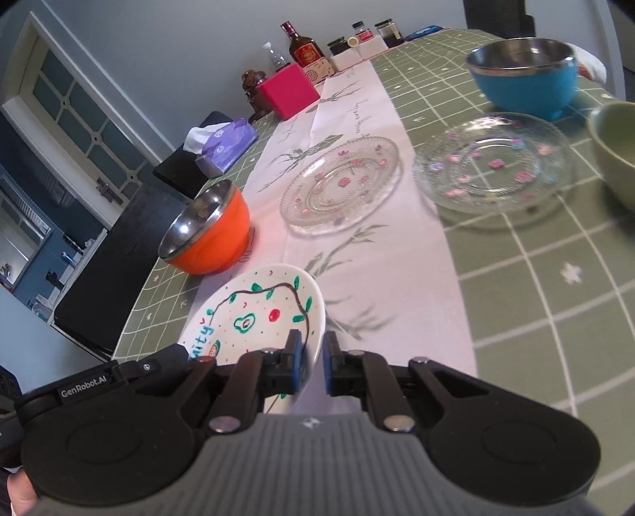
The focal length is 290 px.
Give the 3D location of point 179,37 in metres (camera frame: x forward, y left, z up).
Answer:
(0.828, 0.528, 0.914)

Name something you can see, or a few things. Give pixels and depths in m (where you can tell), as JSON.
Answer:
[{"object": "blue bowl", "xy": [524, 76], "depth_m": 0.166}, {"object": "painted plate", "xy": [258, 318], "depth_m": 0.199}, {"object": "green bowl", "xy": [615, 151]}, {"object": "white runner", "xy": [381, 254], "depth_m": 0.230}]

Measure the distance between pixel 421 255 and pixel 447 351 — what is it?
0.078 m

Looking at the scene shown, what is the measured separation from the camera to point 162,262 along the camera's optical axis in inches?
20.96

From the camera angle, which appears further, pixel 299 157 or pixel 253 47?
pixel 253 47

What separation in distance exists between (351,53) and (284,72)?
321 mm

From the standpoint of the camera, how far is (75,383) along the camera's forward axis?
0.395ft

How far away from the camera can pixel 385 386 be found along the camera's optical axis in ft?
0.238

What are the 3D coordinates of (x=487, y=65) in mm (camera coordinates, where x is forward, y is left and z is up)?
(233, -197, 227)

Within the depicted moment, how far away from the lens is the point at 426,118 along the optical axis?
1.090 ft

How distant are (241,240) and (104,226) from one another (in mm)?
1930

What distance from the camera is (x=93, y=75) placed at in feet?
2.966

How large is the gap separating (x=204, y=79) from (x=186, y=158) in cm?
48.3

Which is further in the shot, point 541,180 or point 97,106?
point 97,106

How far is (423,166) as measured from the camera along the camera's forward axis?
0.888 feet

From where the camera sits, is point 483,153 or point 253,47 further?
point 253,47

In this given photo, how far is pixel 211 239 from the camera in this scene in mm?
315

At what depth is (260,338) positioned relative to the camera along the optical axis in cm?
18.8
